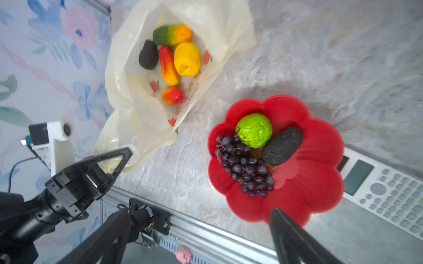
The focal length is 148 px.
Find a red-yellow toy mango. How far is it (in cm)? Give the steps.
Location: (167, 66)
Endpoints: (162, 46), (173, 85)
Span in the image = √((173 − 162)² + (85 − 46)²) = 41 px
Actual span ≈ 11.8 cm
Distance from the camera = focal length × actual span / span in the image = 148 × 11.8 / 41 = 42.6 cm
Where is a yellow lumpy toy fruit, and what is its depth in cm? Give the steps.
Location: (187, 58)
Endpoints: (173, 59), (200, 59)
Span in the image = 200 − 173 = 27 px
Actual span ≈ 7.0 cm
Distance from the camera = focal length × actual span / span in the image = 148 × 7.0 / 27 = 38.4 cm
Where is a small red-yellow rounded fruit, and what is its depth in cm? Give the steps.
Location: (172, 95)
Endpoints: (162, 98), (183, 92)
Span in the image = √((183 − 162)² + (98 − 92)²) = 22 px
Actual span ≈ 6.5 cm
Distance from the camera = focal length × actual span / span in the image = 148 × 6.5 / 22 = 43.7 cm
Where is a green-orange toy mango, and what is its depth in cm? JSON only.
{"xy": [172, 34], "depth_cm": 41.8}
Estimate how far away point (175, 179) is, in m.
0.471
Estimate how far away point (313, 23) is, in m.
0.297
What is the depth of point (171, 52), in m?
0.447
